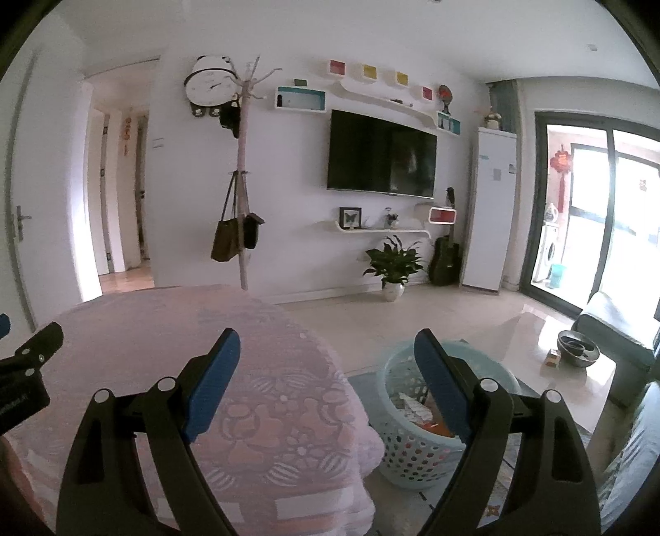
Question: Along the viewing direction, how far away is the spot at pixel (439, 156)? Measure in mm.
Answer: 2160

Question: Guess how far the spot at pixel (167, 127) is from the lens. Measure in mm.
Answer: 1293

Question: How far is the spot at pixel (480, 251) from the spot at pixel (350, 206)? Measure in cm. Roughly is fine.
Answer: 146

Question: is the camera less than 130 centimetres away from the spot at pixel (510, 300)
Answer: no

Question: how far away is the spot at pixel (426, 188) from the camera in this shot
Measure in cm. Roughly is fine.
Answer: 217

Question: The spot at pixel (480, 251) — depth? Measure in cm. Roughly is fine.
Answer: 229

